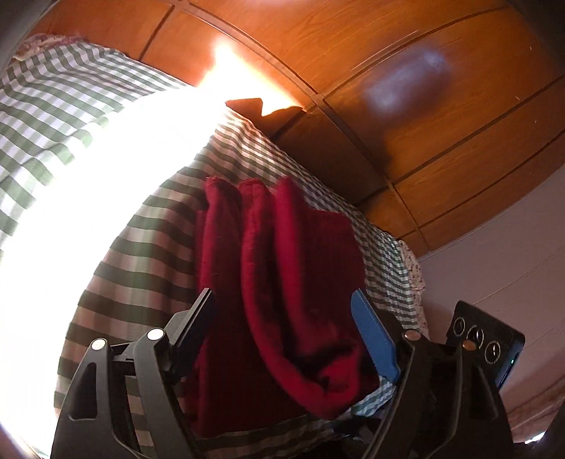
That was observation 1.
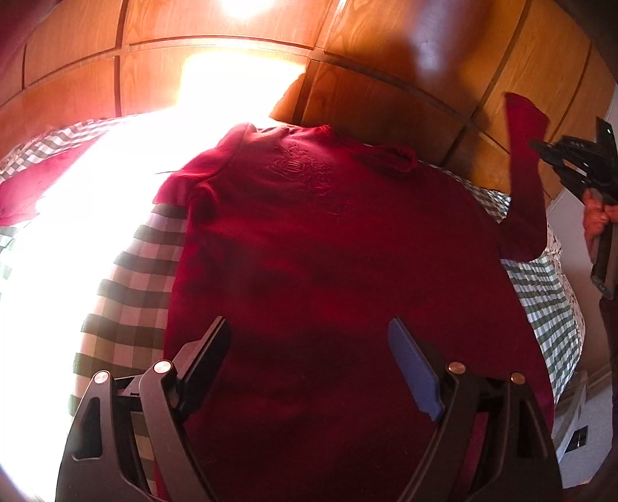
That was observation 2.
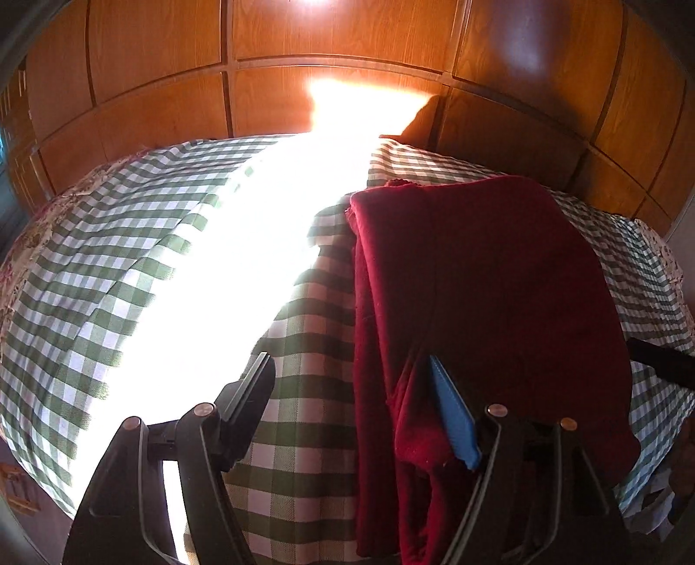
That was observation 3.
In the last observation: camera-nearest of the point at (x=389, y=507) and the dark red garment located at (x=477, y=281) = The point at (x=389, y=507)
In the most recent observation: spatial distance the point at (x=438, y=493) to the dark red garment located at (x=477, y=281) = 10.5 centimetres
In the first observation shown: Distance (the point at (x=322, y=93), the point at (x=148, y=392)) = 60.9 centimetres
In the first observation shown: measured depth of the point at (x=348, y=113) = 50.6 centimetres
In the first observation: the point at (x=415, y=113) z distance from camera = 47.0 centimetres
